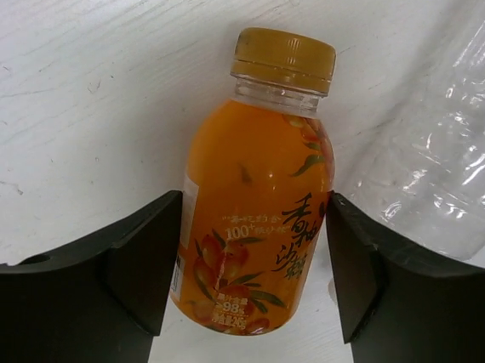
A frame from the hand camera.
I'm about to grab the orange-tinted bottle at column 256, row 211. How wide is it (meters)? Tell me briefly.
The physical width of the orange-tinted bottle at column 256, row 211 comes out to 0.055 m.

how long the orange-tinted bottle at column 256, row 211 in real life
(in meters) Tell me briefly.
At full length, the orange-tinted bottle at column 256, row 211 measures close to 0.111 m.

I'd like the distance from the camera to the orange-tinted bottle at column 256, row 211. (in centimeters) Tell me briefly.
The depth of the orange-tinted bottle at column 256, row 211 is 11.4 cm.

